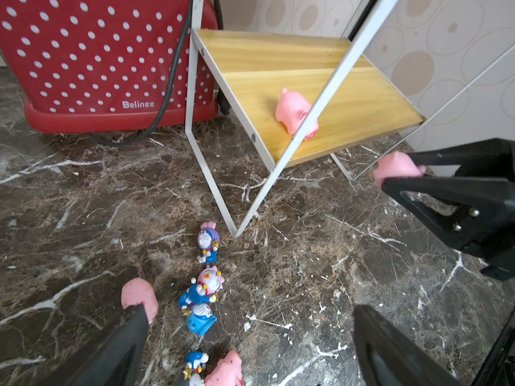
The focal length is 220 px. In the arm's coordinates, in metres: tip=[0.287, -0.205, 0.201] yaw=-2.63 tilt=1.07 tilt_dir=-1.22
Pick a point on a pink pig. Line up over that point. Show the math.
Pink pig: at (293, 106)
Spot straight below the gripper: (204, 332)
Gap right in the image: about 0.044 m
Gap up in the image: about 0.162 m
Image right, in the arm's axes = (cos(yaw), sin(yaw)) = (cos(-2.63), sin(-2.63)) = (-0.872, -0.490)
Image up, in the arm's axes = (-sin(yaw), cos(yaw)) = (0.490, -0.872)
Move = gap right * image right + gap up * image up = 0.044 * (-0.872, -0.490) + 0.162 * (0.490, -0.872) = (0.041, -0.163) m
Target = tip + move = (0.287, -0.205) + (0.041, -0.163) = (0.328, -0.368) m
Length of the move = sqrt(0.041^2 + (-0.163)^2) = 0.168 m
Lined up before the move (within 0.02 m)? 0.168 >= 0.02, so no
